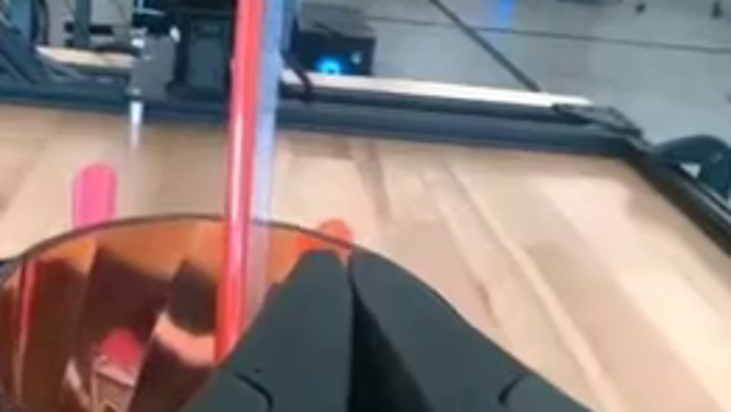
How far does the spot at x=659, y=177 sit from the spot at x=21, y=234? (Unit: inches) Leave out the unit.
19.3

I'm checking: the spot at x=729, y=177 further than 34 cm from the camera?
Yes

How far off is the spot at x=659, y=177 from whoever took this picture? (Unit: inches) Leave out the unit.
29.2

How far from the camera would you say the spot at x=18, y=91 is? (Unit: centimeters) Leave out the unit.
72.3

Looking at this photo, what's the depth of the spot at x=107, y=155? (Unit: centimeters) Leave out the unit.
64.4

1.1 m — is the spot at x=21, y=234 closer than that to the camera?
Yes

